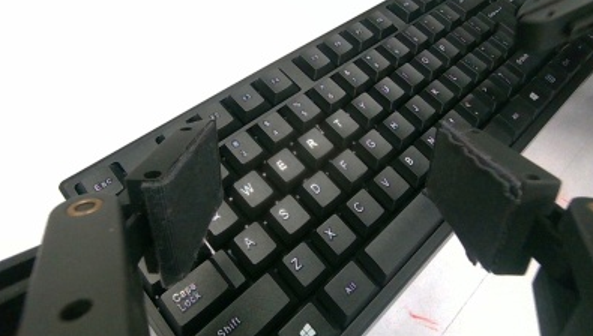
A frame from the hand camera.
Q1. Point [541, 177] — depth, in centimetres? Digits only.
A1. 7.3

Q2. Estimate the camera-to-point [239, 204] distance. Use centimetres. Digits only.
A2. 14.1

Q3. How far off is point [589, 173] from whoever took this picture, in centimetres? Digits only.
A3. 19.3

